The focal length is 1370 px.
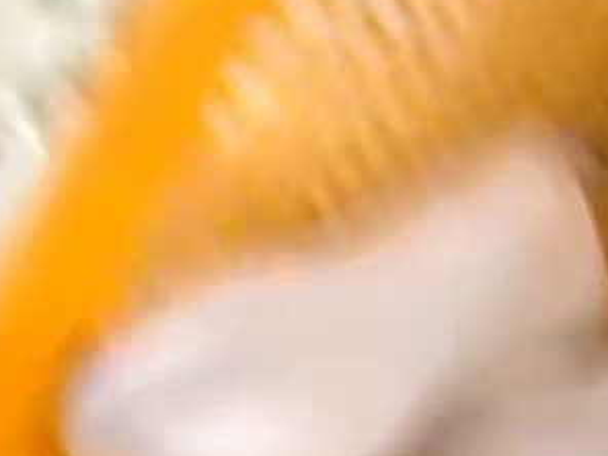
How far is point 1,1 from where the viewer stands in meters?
0.99

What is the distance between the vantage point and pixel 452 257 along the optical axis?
69.6cm

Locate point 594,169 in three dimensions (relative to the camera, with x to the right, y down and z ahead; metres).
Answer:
(0.195, -0.040, 0.911)

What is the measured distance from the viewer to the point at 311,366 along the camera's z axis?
25.82 inches

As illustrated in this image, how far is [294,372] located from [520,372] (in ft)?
0.41

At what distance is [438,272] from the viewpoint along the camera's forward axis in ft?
2.28

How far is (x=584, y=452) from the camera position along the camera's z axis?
63.7cm

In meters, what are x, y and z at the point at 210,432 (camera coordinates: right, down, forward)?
(-0.040, 0.090, 0.614)

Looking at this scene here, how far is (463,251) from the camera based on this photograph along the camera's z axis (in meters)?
0.70

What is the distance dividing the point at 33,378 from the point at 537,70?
360mm

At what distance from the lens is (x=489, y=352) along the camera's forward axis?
2.300 ft

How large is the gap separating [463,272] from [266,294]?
106 millimetres

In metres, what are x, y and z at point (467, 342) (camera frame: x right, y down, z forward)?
(0.083, 0.058, 0.700)

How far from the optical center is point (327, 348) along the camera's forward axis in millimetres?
661

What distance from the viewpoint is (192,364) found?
615 millimetres
